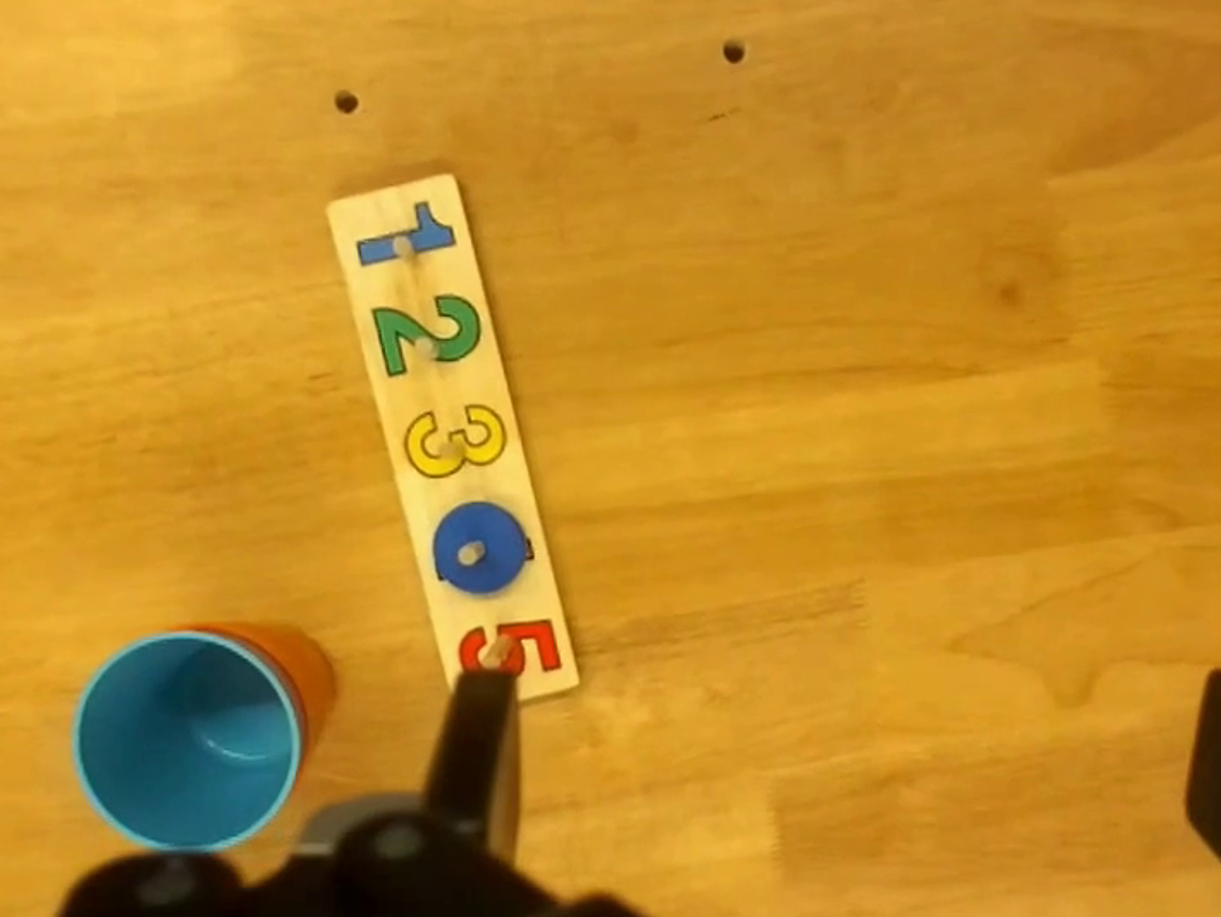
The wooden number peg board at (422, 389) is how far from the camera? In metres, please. 0.528 m
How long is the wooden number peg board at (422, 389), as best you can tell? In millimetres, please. 205 mm
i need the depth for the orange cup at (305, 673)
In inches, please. 19.1 in
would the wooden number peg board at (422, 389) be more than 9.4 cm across no
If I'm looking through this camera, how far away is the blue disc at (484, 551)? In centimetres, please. 53.4 cm
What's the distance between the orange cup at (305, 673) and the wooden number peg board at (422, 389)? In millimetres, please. 129 mm
